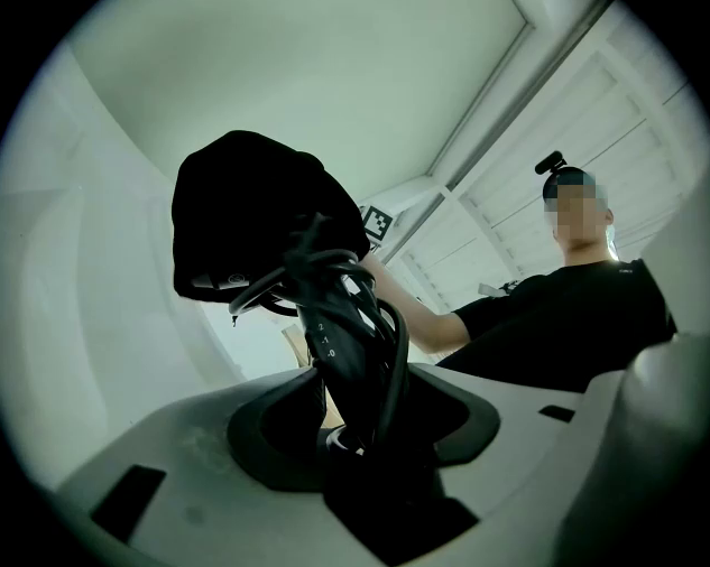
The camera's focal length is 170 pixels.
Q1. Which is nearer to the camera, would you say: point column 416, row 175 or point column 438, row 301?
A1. point column 416, row 175

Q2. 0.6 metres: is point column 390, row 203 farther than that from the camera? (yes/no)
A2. yes

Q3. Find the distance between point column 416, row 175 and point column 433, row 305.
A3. about 2.50 metres

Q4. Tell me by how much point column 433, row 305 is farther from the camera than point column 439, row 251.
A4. about 0.68 metres

